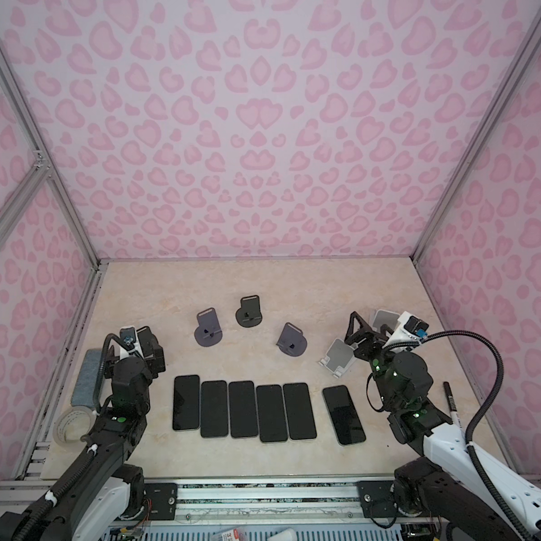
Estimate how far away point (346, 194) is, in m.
1.069
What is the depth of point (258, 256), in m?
1.258
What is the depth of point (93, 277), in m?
1.229
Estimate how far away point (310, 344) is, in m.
1.016
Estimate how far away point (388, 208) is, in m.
1.116
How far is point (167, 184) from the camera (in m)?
1.029
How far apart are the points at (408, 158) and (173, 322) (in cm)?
85.7
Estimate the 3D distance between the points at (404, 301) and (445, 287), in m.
0.146
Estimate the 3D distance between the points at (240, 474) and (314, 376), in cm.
32.0
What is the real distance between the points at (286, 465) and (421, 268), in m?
0.888
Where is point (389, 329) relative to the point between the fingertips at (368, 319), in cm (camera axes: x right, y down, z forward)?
4.8, 2.3, -0.4
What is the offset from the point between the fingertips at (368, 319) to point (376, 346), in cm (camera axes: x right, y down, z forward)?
-1.9, 4.9, -9.1
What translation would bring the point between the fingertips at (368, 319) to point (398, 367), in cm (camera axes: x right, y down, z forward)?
-2.3, 6.7, -19.8
